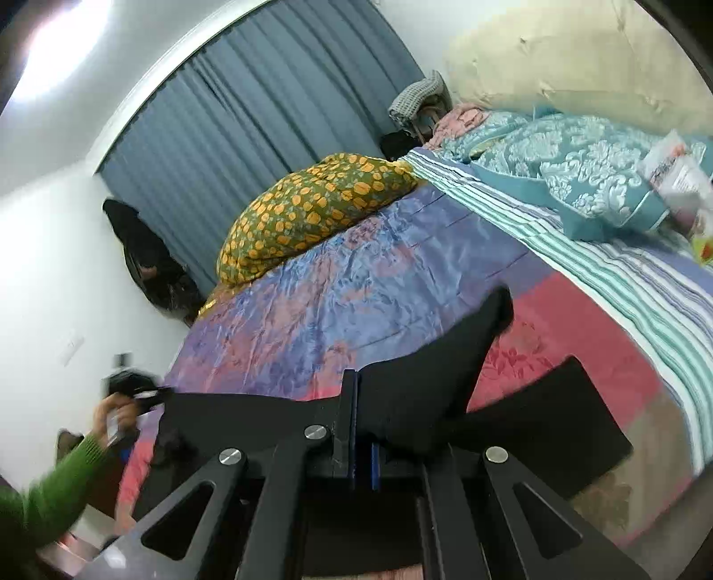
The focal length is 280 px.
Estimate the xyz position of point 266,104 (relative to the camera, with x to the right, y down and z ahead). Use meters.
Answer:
(-0.776, -1.650, 1.691)

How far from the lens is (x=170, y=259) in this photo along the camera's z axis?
2060 mm

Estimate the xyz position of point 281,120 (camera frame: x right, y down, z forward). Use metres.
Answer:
(-0.658, -1.528, 1.799)

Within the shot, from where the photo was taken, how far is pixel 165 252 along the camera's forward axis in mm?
2013

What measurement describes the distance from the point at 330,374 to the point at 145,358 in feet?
7.74

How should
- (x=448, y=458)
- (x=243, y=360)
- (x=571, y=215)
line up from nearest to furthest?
(x=448, y=458) < (x=571, y=215) < (x=243, y=360)

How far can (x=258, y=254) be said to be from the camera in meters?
1.02

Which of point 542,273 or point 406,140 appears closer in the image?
point 542,273

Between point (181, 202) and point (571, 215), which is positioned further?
point (181, 202)

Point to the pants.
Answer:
(428, 379)

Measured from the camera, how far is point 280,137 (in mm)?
1891

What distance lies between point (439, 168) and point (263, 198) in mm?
726

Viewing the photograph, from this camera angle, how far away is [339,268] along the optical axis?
727mm

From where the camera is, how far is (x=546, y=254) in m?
0.35

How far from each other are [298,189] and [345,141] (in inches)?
51.71

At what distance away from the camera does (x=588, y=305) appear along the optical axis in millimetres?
249

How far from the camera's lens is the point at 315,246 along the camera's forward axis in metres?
1.00

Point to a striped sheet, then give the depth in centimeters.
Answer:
(579, 250), 31.3 centimeters

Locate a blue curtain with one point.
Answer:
(268, 112)

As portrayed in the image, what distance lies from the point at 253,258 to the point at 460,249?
82.5cm
